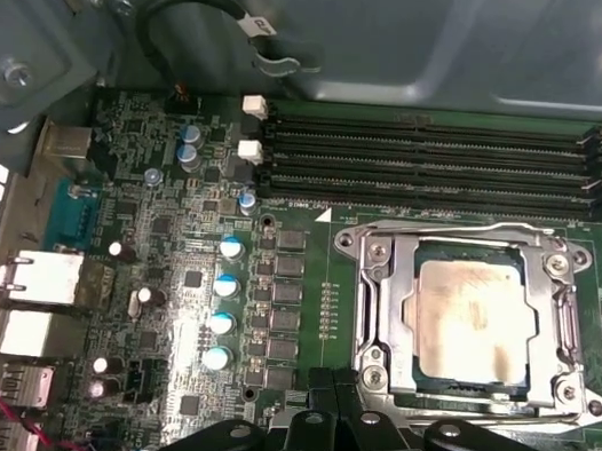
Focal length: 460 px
Input: Tell me the distance between the camera and the cpu cover near (388, 324). (Unit: inches) No need to be exact.
Output: 7 inches.
Input: How far away does the spot at (508, 384) sit from the point where this was shot? (Unit: inches) No need to be exact.
Output: 6 inches.
Input: Camera distance of the green motherboard near (168, 279)? (Unit: inches) No need to be exact.
Output: 7 inches.
